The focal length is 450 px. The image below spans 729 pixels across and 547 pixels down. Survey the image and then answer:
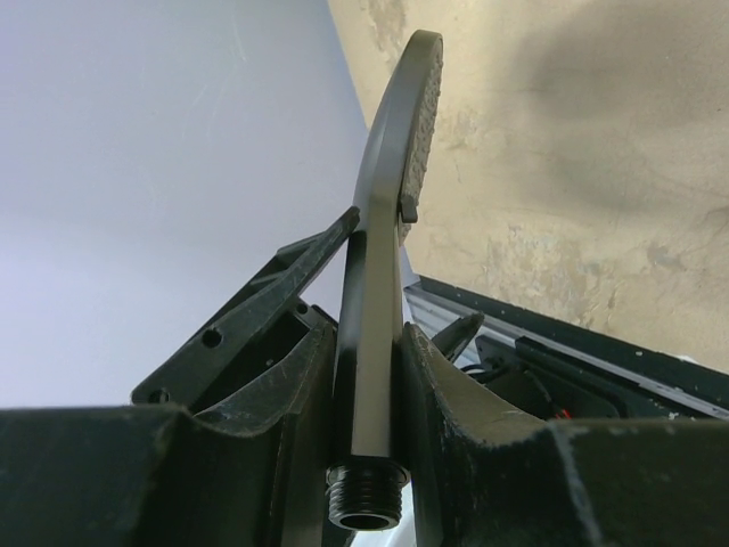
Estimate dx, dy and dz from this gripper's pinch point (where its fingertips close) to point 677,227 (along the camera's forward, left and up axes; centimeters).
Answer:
(10.0, -17.2, 4.8)

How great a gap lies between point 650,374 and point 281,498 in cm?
32.9

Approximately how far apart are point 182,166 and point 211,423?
0.560 metres

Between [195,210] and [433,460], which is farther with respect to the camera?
[195,210]

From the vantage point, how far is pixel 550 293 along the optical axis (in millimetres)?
378

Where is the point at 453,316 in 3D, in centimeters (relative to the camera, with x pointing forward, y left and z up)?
(56.5, -10.1, -4.5)

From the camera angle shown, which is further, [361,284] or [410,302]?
[410,302]

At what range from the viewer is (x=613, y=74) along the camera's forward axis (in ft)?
0.814

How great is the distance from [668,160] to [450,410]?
0.768ft

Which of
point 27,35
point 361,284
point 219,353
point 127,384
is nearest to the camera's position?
point 361,284

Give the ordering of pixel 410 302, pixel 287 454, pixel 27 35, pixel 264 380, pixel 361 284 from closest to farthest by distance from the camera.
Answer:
pixel 287 454
pixel 264 380
pixel 361 284
pixel 27 35
pixel 410 302

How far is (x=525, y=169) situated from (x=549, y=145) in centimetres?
3.4

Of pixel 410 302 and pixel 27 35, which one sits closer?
pixel 27 35

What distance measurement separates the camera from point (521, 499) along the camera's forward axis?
0.041 metres

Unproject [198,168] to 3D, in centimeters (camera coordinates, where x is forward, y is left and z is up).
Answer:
(56.7, 22.2, 14.3)

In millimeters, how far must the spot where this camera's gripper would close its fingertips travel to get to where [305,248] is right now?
83

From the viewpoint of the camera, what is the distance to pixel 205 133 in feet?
1.844

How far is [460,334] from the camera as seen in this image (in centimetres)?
17.9

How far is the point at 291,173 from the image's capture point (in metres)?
0.604

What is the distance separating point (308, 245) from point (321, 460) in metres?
0.130

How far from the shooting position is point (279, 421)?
0.070 meters

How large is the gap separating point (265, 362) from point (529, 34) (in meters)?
0.264

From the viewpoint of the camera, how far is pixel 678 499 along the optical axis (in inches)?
1.17

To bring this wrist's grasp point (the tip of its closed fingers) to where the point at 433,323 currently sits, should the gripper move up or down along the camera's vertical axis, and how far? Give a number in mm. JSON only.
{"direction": "down", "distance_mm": 42}

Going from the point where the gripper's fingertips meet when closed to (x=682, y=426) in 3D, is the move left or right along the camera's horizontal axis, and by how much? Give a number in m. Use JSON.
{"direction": "right", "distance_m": 0.024}

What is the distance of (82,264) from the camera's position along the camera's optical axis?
0.545 metres

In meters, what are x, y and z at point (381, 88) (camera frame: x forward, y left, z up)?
(0.519, -0.009, 0.223)
